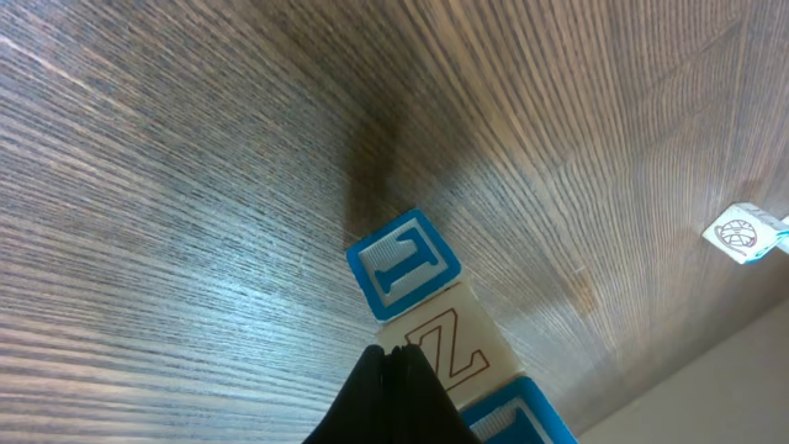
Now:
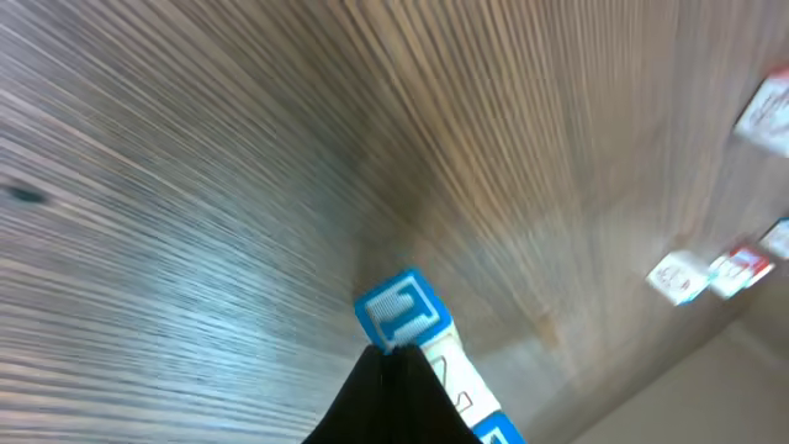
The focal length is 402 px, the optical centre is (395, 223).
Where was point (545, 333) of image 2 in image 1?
[580, 294]
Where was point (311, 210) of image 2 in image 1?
[272, 123]
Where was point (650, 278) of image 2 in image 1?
[707, 233]
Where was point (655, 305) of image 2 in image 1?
[711, 267]
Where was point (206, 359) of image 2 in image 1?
[175, 315]
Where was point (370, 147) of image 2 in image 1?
[341, 33]
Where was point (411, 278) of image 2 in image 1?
[413, 219]
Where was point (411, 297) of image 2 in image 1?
[413, 242]
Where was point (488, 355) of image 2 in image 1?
[513, 317]
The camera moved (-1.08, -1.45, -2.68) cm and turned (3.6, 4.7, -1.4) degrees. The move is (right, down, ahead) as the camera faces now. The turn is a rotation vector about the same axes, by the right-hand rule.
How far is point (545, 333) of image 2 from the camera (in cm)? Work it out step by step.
Match in image 1: (580, 294)
Lens distortion: small
Without the rotation = (580, 294) rotated by (-3.6, -4.7, 1.4) degrees = (542, 322)
Shift in y = 322 - 333 = -11 px
Pixels from centre = 322 - 223 = 99 px
Depth = (focal length * move down - pixels from centre * move ahead) / shift = (402 * (-1.45) - 99 * (-2.68)) / (-11) = (-582.9 - (-265.32)) / (-11) = -317.58 / (-11) = 28.9 cm
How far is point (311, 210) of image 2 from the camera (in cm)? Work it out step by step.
Match in image 1: (272, 123)
Lens distortion: small
Without the rotation = (272, 123) rotated by (-3.6, -4.7, 1.4) degrees = (239, 144)
Shift in x = 239 - 311 = -72 px
Pixels from centre = 239 - 395 = -156 px
Depth = (focal length * move right - pixels from centre * move ahead) / shift = (402 * (-1.08) - (-156) * (-2.68)) / (-72) = (-434.16 - 418.08) / (-72) = -852.24 / (-72) = 11.8 cm
